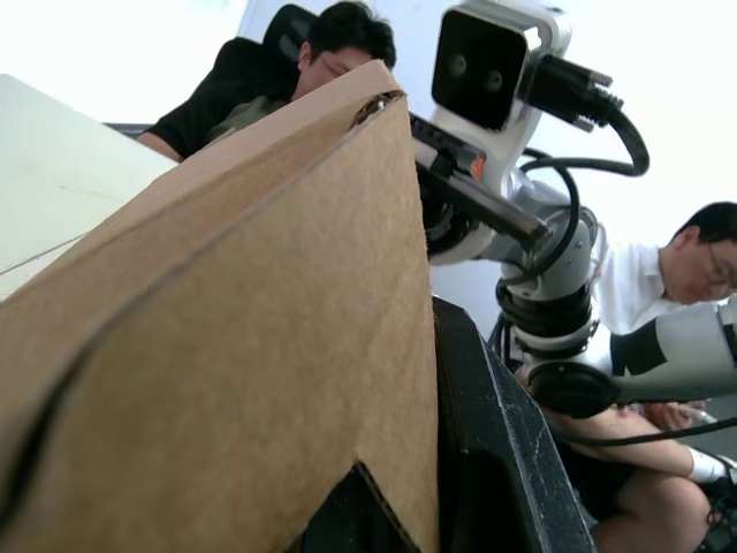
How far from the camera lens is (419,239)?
2.67 inches

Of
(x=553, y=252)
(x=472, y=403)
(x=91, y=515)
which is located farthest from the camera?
(x=553, y=252)

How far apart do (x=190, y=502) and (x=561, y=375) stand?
339 mm

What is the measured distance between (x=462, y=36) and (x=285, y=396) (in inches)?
6.57

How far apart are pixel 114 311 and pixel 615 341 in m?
0.385

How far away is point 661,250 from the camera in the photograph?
3.162 ft

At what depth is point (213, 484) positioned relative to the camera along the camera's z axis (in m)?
0.044

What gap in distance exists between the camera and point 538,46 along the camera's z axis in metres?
0.166

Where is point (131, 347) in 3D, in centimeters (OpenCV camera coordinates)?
(-2.3, 0.7, 4.3)

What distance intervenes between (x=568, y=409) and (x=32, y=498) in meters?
0.373

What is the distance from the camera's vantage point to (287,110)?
7.8 cm

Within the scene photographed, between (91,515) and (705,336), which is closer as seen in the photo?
(91,515)

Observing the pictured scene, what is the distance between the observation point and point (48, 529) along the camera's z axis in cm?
4.0

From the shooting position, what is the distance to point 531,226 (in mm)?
168

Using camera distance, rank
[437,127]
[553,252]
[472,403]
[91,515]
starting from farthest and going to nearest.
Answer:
[553,252]
[437,127]
[472,403]
[91,515]

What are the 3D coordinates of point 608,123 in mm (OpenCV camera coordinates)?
(91, -57, 170)

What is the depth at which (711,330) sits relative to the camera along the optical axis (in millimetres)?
315

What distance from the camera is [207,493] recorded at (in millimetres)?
44

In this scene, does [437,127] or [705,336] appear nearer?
[437,127]

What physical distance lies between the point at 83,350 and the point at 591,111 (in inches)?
7.10

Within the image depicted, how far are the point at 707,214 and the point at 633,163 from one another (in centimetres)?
96.2

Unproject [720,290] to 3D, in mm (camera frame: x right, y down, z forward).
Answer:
(732, 33, 932)

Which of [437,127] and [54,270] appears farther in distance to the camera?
[437,127]
